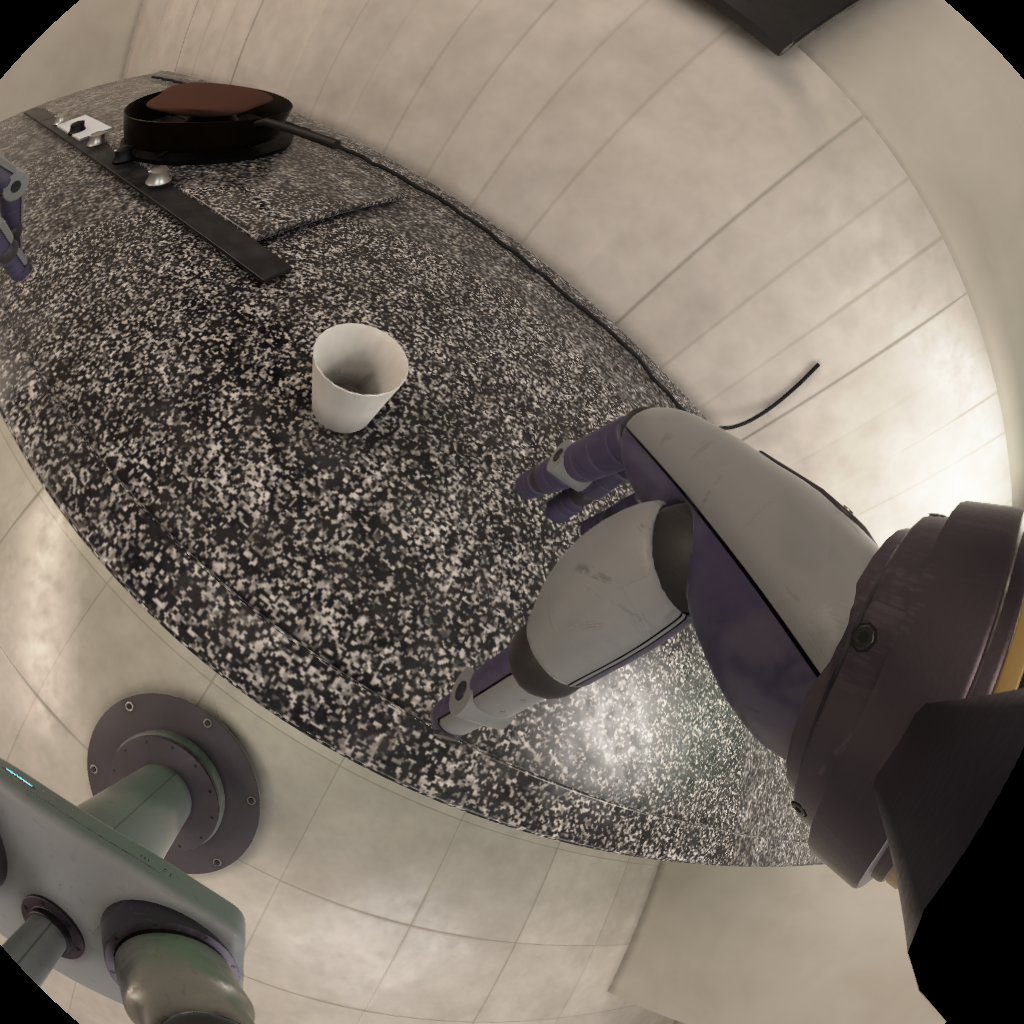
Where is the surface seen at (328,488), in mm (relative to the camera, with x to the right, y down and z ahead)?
(-194, -25, 397)

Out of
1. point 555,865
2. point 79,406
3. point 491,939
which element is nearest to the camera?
point 79,406

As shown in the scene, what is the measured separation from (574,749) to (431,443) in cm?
41.9

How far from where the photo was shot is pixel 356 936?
68.2 centimetres

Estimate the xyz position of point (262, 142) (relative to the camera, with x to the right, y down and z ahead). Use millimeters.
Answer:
(-566, -838, 511)

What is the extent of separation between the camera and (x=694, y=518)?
7.5 cm

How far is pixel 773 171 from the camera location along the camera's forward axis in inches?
22.22

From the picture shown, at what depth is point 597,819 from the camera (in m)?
0.39

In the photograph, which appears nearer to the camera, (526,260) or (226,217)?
(226,217)

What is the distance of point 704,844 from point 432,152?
1688 millimetres

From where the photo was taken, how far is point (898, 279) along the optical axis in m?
0.57

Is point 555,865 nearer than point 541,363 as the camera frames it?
No

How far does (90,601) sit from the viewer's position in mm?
698

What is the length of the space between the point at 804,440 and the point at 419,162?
1.44 m

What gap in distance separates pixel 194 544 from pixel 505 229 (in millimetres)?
1078

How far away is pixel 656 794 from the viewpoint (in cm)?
45.9

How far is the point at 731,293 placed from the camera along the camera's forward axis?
84.3cm

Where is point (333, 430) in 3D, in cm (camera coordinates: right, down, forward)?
(-20.3, -9.2, 42.2)

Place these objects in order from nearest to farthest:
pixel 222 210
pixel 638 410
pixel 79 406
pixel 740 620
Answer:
pixel 740 620, pixel 638 410, pixel 79 406, pixel 222 210

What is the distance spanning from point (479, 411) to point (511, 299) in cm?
35.6

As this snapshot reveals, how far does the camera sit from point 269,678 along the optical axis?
28.4 centimetres

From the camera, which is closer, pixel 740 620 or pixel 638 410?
pixel 740 620

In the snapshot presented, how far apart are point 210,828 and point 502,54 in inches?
81.66
